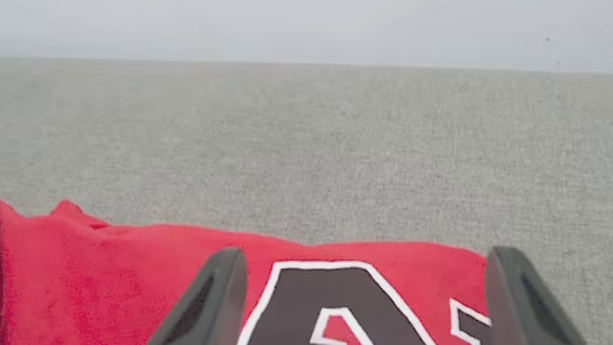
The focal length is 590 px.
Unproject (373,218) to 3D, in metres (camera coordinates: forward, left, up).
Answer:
(0.270, -0.031, -0.021)

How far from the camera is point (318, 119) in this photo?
0.342 meters

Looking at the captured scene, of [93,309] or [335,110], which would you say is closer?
[93,309]

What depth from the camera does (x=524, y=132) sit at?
1.044 feet

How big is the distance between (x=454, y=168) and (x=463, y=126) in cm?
4.1

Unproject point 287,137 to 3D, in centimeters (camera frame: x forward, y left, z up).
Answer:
(33.0, 1.0, 1.9)

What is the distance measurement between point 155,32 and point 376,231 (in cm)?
48.0

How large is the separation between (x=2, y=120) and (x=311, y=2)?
0.320 m

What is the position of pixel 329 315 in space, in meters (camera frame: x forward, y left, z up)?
(0.168, -0.007, -0.041)

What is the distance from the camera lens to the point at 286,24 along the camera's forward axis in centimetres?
61.4

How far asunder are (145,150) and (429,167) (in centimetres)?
15.5

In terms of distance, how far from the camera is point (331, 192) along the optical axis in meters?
0.287

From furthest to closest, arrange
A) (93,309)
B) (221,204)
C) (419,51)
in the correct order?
(419,51), (221,204), (93,309)

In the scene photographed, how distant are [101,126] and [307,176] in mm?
137

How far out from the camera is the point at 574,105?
13.38 inches

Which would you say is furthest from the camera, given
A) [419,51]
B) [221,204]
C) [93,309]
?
[419,51]

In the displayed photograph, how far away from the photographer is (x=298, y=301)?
0.173 m

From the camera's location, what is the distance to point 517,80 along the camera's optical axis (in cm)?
37.0

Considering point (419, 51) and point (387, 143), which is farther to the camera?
point (419, 51)

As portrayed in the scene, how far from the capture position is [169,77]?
1.331ft

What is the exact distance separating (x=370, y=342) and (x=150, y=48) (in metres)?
0.576

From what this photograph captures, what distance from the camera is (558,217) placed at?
0.259m
